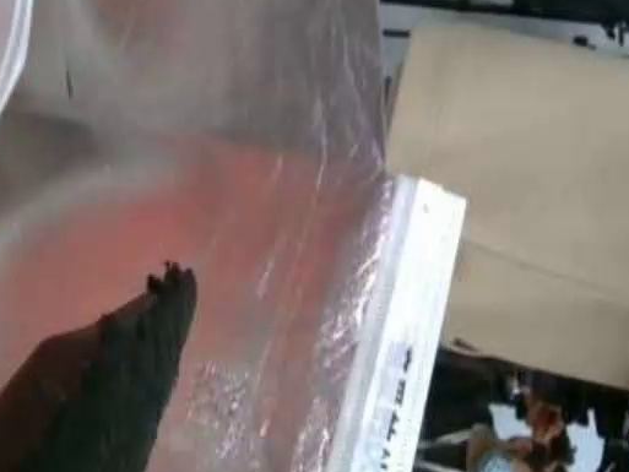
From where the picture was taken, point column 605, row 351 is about 71 centimetres away.
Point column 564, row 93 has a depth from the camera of 72 centimetres.
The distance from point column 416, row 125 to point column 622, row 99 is 26 centimetres.
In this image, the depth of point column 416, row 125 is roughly 78 centimetres.
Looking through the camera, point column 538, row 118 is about 72 centimetres away.
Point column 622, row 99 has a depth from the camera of 70 centimetres.
